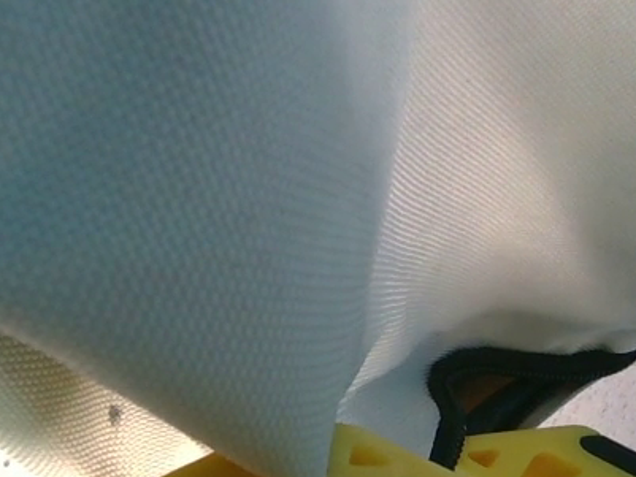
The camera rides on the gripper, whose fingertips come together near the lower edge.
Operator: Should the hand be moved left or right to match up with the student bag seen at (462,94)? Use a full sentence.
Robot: Relative to my fingers, the student bag seen at (462,94) is on my right.
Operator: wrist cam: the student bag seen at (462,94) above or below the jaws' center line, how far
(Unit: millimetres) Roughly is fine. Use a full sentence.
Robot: The vertical component of the student bag seen at (462,94)'s offset from the gripper axis, in the wrist image, is 44 mm up.
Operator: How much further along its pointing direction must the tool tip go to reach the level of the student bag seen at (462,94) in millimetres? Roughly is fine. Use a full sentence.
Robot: Along the tool axis, the student bag seen at (462,94) sits beyond the tool tip by 45 mm.
